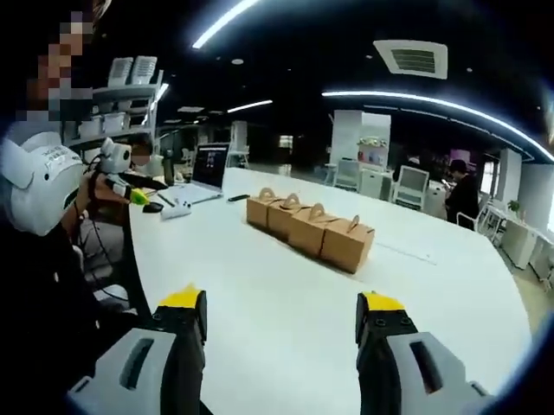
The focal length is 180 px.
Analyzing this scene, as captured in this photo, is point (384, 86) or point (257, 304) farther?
point (384, 86)

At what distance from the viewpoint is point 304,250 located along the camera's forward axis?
44.8cm

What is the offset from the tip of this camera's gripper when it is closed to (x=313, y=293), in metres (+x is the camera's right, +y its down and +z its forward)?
(0.050, 0.104, 0.186)

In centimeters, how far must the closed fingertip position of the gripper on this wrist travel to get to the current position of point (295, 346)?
16.2

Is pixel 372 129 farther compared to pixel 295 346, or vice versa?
pixel 372 129

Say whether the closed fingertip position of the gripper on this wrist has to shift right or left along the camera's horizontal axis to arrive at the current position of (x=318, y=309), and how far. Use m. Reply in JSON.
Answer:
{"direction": "right", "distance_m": 0.052}

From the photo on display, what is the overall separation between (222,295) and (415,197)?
2.665 meters

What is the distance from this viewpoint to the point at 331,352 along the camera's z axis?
193 millimetres

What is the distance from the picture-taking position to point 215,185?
85.7 centimetres

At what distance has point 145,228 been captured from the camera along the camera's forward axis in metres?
0.482

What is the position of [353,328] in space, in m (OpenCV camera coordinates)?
(0.116, 0.193, 0.232)

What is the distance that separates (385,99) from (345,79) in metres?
1.647

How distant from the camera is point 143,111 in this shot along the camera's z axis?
7.530 feet

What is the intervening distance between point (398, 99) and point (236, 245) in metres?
4.790

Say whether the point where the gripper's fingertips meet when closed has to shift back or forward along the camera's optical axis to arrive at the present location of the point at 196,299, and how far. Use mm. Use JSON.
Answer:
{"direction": "back", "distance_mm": 39}

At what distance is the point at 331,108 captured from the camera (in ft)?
14.952

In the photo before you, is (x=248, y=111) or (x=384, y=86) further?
(x=248, y=111)

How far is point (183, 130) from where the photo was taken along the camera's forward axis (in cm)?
476.6

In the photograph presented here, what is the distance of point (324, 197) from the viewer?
95.1cm

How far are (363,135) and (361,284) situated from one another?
405.9 centimetres

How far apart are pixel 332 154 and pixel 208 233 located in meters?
5.220

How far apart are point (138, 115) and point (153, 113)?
1.723 metres

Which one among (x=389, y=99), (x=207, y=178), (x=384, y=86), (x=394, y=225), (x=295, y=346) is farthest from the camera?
(x=389, y=99)

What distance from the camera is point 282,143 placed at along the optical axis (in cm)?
495.6

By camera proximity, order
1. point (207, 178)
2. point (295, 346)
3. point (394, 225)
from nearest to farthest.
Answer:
point (295, 346), point (394, 225), point (207, 178)

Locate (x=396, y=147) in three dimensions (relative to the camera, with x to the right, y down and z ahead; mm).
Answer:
(3070, -1651, 4000)

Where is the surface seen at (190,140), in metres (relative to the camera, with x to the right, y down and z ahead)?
(-2.851, -2.140, 4.912)
